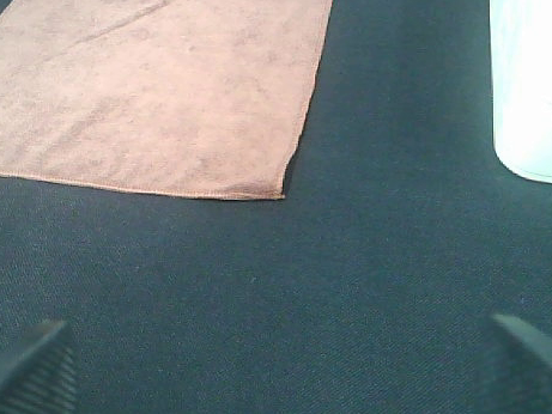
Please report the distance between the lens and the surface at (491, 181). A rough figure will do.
Approx. 48 centimetres
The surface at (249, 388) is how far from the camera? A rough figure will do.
Approx. 37 centimetres
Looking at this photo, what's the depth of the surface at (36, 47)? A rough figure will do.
Approx. 58 centimetres
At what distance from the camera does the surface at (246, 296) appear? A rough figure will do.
Approx. 41 centimetres
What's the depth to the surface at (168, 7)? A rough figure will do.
Approx. 63 centimetres
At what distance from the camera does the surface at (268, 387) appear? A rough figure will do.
Approx. 37 centimetres
